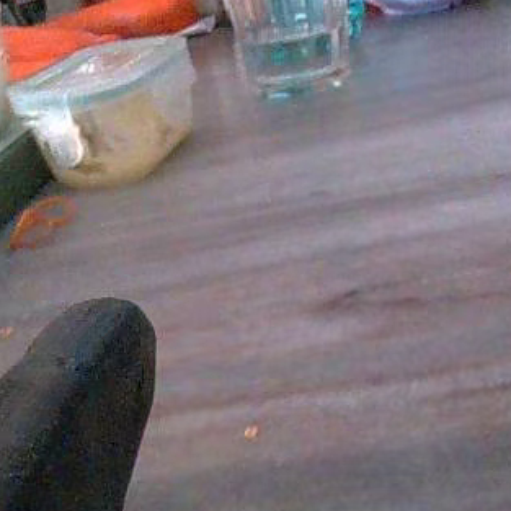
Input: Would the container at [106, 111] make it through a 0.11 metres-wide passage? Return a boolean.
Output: true
